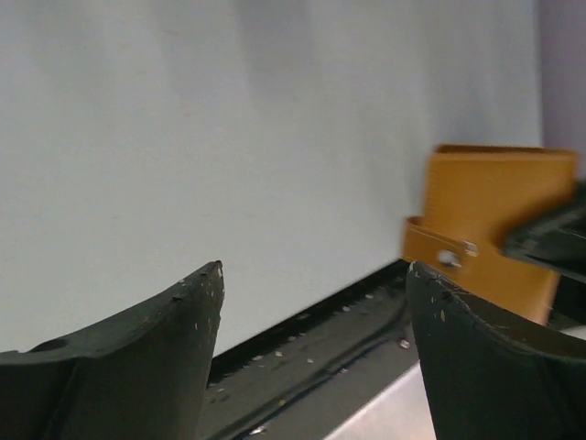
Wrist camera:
The distance between the lens and the spot at pixel (x=386, y=57) is 39.7cm.
In camera coordinates, the spot at pixel (x=544, y=214) has a depth of 19.5cm.
Relative to the camera, the spot at pixel (x=269, y=260) sits at a depth of 34.2cm.
The distance between the lens and the spot at pixel (x=386, y=60) is 39.8cm.
Measured from the camera, the spot at pixel (x=59, y=265) is 25.5cm away.
The spot at pixel (x=59, y=265) and the spot at pixel (x=386, y=60) sit about 34.1cm from each other.
The distance between the lens and the spot at pixel (x=580, y=335) is 36.6cm.
The Euclidean distance from the spot at pixel (x=365, y=389) to the spot at pixel (x=269, y=260) measures 19.3cm.
